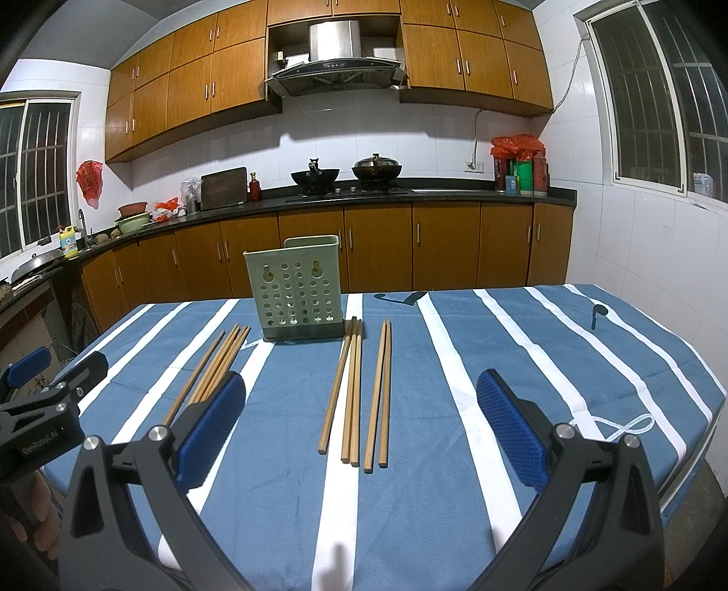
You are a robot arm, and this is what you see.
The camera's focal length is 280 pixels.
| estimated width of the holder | 12.7 cm. |
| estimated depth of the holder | 38.5 cm. |
